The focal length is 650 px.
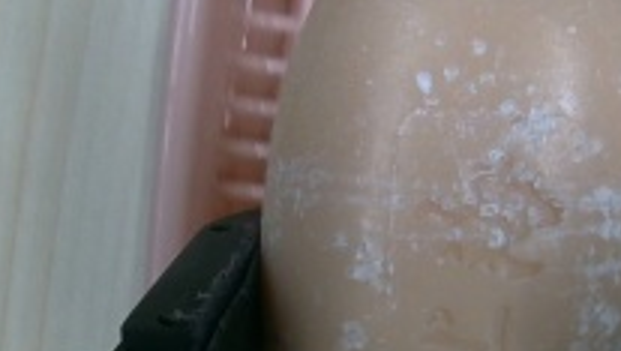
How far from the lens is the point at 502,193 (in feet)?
0.23

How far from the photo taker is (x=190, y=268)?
0.266 ft

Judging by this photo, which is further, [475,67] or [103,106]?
[103,106]

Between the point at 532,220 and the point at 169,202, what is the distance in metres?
0.10

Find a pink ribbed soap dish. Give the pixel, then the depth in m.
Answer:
[223, 79], 0.156 m

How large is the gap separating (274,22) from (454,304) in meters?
0.10

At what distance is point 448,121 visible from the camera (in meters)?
0.07

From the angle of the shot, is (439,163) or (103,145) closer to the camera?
(439,163)

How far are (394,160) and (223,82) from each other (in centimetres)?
9.1

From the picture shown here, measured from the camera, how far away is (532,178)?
6.9 cm

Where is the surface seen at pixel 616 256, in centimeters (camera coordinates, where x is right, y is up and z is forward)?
(3.5, -0.9, 7.0)

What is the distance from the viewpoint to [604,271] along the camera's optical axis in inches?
2.75

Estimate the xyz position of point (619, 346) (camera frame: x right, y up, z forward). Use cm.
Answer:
(3.6, -2.0, 7.1)

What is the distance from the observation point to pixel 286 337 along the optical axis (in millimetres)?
81

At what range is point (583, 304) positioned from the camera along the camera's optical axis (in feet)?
0.23

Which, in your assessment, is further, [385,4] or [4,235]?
[4,235]

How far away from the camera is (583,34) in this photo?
7.1 centimetres
